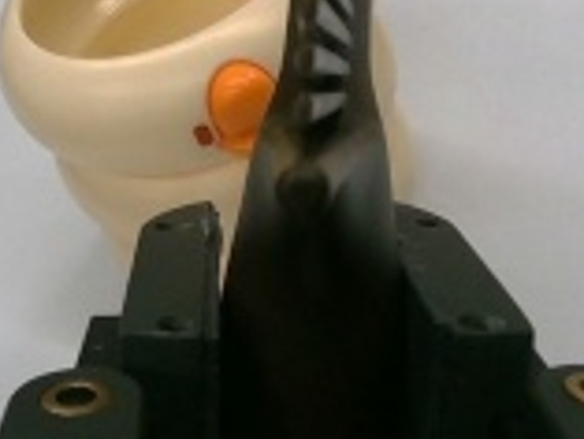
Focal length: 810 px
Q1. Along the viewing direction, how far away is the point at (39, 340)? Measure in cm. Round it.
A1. 27 cm.

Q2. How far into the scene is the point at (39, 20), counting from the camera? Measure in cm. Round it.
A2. 22 cm.

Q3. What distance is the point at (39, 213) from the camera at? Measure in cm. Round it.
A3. 31 cm.

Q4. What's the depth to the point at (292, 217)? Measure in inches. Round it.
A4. 3 in.

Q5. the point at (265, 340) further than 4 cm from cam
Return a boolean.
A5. True

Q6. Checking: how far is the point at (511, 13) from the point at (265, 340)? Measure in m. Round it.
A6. 0.26 m.

